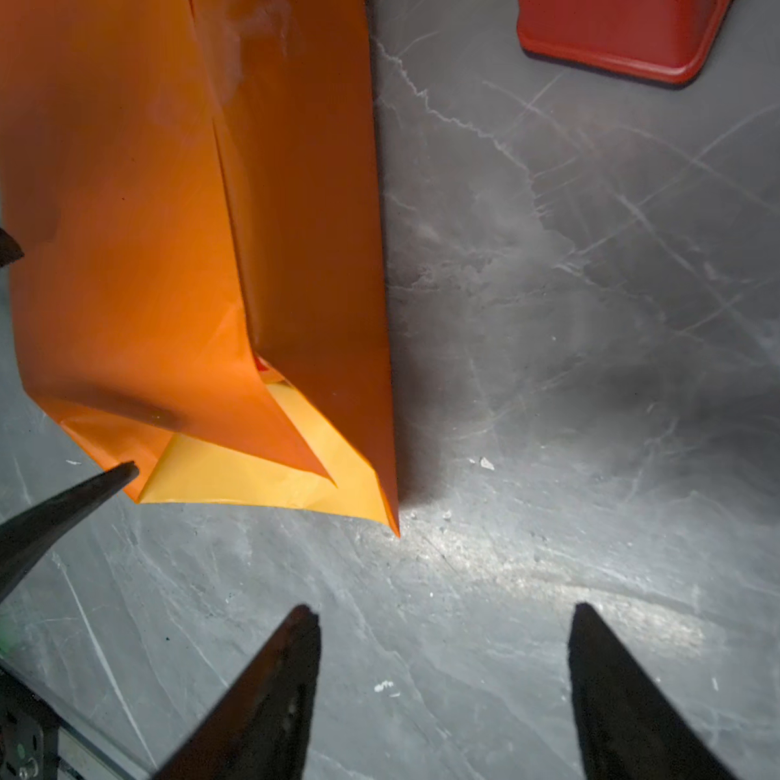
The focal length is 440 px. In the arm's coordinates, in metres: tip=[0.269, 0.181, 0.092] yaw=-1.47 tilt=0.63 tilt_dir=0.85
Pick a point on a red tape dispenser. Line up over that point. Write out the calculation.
Red tape dispenser: at (622, 34)
Spot straight below the gripper: (525, 517)
Offset right in the image: about 0.032 m
Offset up in the image: about 0.149 m
Image right, in the arm's axes = (cos(yaw), sin(yaw)) = (cos(-1.47), sin(-1.47)) = (0.101, -0.995)
Image up, in the arm's axes = (-sin(yaw), cos(yaw)) = (0.995, 0.101)
Move = offset right * image right + offset up * image up = 0.032 * (0.101, -0.995) + 0.149 * (0.995, 0.101) = (0.151, -0.017) m
Target = tip + move = (0.269, 0.181) + (0.151, -0.017) = (0.420, 0.164) m
Distance to move = sqrt(0.151^2 + (-0.017)^2) = 0.152 m
Lined up to begin with (within 0.02 m)? 0.152 >= 0.02, so no
